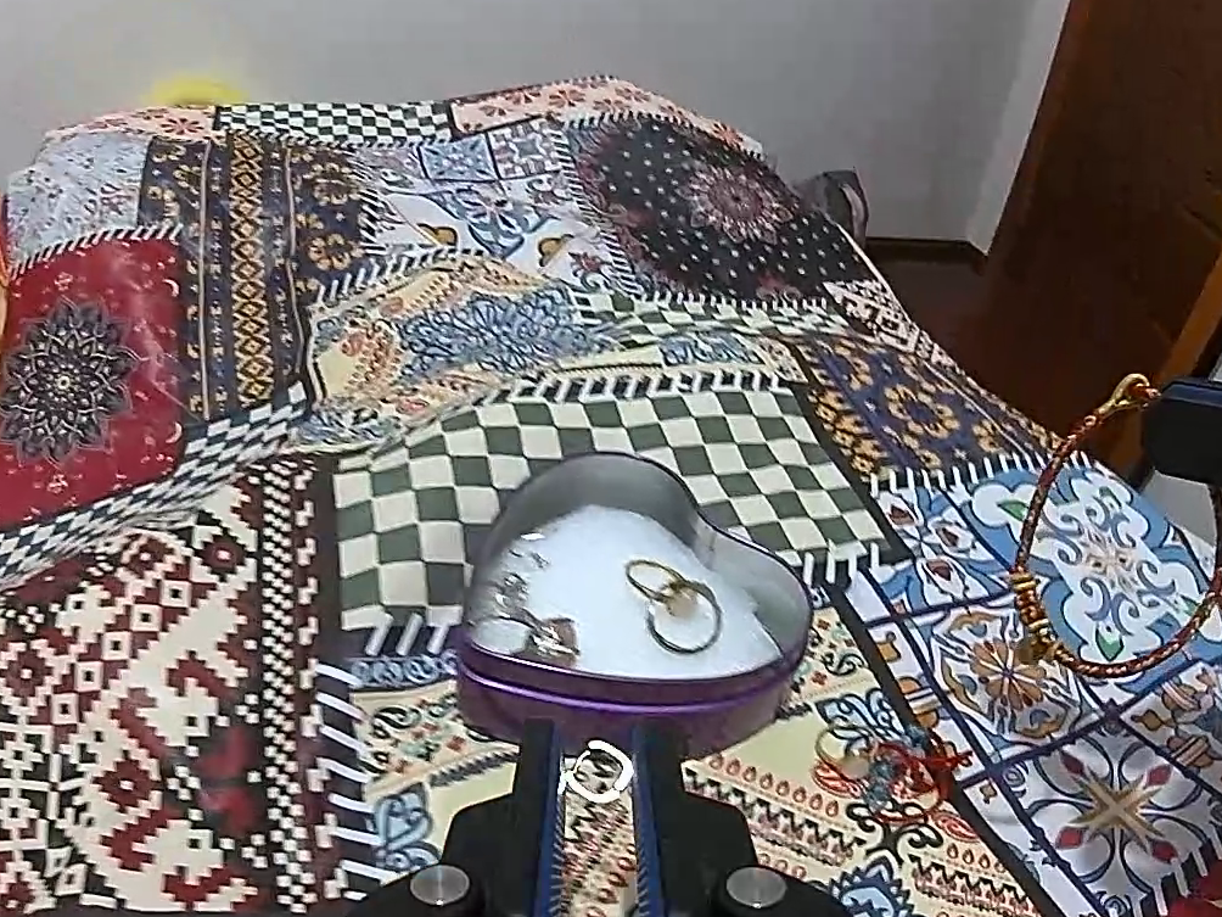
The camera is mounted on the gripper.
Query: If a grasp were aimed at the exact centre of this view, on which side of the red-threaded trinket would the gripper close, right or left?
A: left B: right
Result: A: left
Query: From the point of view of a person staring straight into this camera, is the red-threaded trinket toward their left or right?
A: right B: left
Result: B: left
